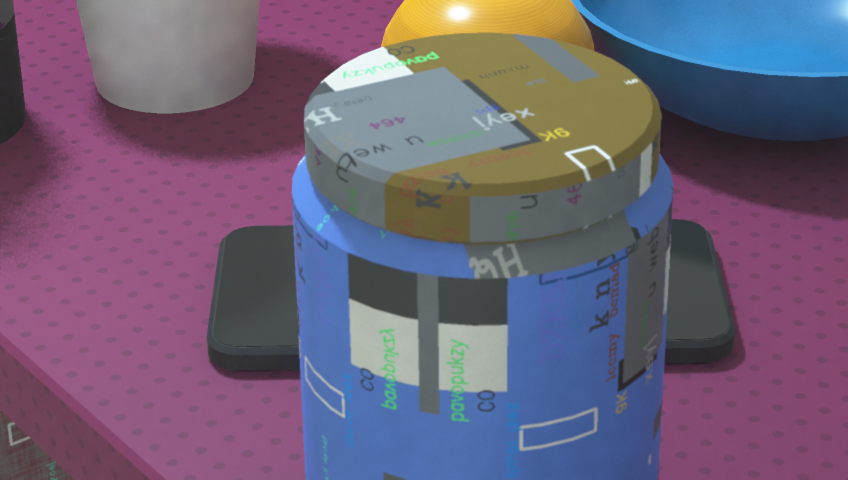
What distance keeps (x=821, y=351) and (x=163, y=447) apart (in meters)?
0.189

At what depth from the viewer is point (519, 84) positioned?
500 millimetres

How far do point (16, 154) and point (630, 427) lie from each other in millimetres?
304

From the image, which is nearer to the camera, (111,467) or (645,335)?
(645,335)

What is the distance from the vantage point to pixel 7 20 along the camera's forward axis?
0.728 metres

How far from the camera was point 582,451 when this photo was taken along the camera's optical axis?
1.618 ft

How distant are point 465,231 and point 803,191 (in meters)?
0.267

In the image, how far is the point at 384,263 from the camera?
0.469m

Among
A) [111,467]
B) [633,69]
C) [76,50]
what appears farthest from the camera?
[76,50]

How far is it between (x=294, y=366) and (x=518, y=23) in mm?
138

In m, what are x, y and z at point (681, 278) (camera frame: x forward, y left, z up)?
(0.640, -0.076, -0.011)

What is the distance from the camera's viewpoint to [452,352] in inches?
18.65

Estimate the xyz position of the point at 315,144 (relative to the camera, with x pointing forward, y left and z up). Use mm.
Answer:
(479, 24, 21)

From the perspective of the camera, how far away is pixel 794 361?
61.6 cm

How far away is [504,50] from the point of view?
20.31 inches

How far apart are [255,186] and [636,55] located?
0.131 meters

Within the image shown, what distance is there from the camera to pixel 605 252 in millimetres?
471

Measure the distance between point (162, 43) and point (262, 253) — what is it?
4.62 inches

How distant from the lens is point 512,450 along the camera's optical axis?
0.486 m

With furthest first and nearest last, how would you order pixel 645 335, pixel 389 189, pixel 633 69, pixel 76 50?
pixel 76 50
pixel 633 69
pixel 645 335
pixel 389 189

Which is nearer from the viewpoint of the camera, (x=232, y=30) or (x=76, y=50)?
(x=232, y=30)

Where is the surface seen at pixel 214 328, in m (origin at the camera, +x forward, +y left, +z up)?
(0.620, 0.060, -0.025)
